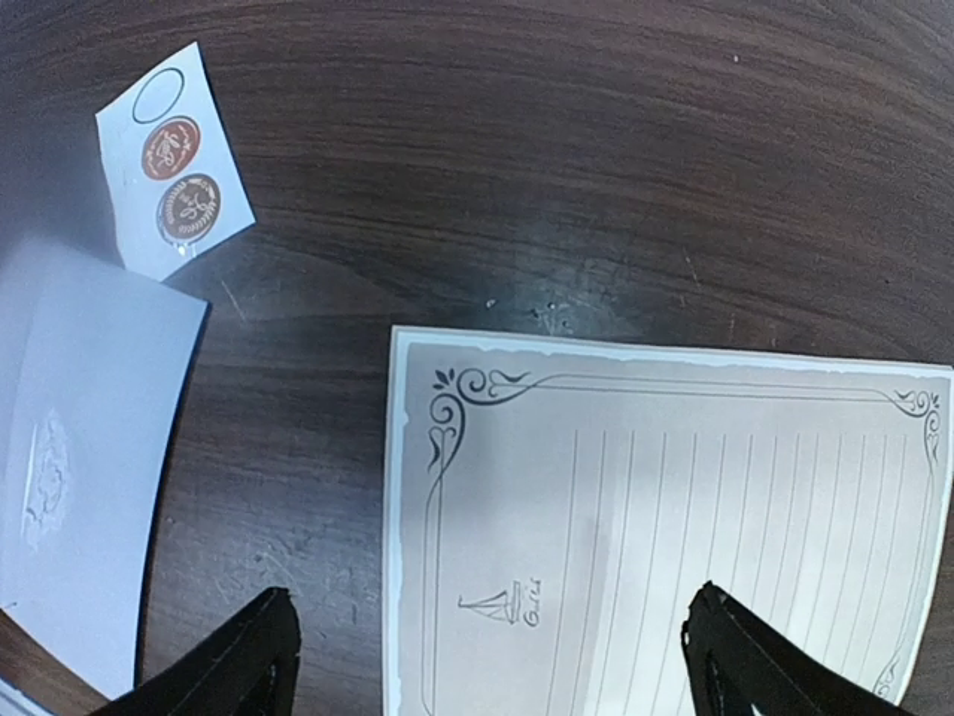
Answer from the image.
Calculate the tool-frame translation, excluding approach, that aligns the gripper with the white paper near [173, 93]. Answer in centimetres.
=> You'd move 15.1cm to the left and 12.6cm up.
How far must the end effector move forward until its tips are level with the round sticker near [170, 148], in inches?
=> Around 5.7in forward.
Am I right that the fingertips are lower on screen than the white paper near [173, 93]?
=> Yes.
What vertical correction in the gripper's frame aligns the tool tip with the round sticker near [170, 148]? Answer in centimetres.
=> Move the gripper 9.8cm up.
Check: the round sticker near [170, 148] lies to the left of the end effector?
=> Yes
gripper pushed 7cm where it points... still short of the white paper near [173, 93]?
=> Yes
